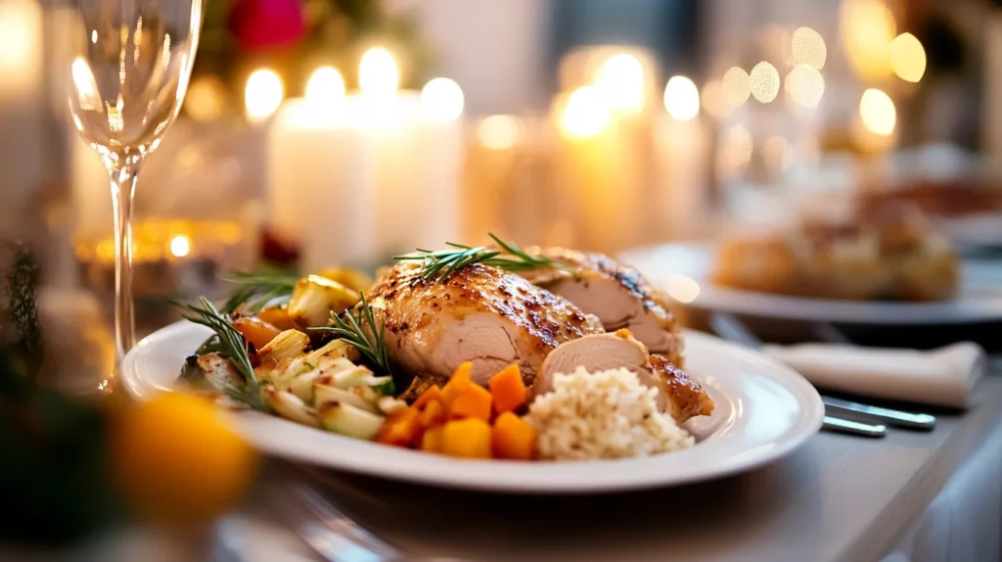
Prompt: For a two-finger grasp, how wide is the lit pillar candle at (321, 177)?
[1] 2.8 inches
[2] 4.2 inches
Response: [1]

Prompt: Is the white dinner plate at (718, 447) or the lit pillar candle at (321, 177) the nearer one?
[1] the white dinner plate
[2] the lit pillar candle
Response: [1]

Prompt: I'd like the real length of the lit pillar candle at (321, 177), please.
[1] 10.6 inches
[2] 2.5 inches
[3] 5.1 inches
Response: [3]

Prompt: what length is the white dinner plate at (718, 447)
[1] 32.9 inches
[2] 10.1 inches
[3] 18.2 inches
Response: [2]

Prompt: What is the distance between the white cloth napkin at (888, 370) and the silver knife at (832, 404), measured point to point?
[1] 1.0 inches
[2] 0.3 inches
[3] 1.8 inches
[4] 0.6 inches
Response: [3]

